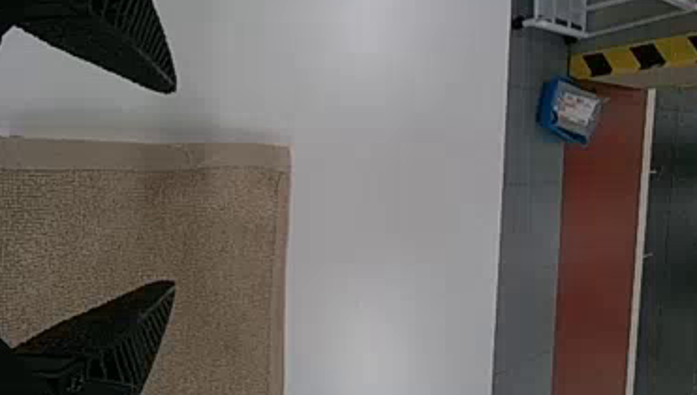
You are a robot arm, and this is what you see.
| closest between point 686,305 and point 209,209 | point 209,209 |
| point 438,394 depth from viewpoint | 39.8 cm |
| 3D distance between point 536,354 and point 438,394 | 190.0 cm |
| farthest of point 147,102 and point 446,78 | point 446,78 |
| point 634,94 z-depth | 234.2 cm |
| point 147,102 → point 686,305 length | 393.9 cm |
